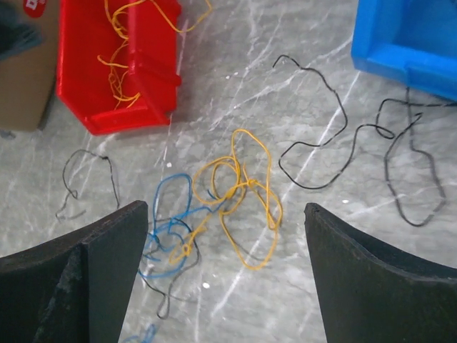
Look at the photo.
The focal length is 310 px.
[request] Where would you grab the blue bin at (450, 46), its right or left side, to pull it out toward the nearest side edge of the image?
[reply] Right
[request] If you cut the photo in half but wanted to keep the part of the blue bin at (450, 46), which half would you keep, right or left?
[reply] Right
